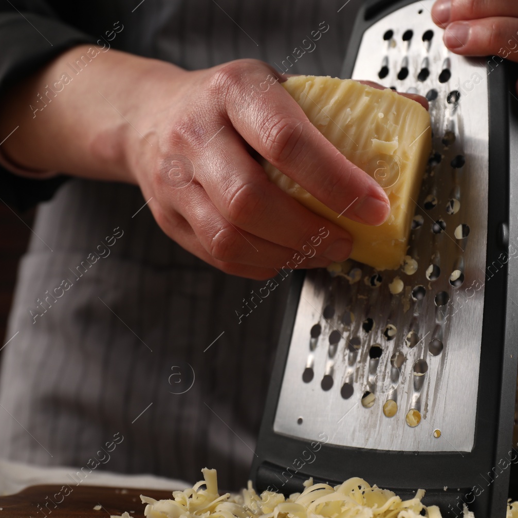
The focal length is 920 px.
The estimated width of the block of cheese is 6.8 cm.
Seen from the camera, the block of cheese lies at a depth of 37.5 cm.
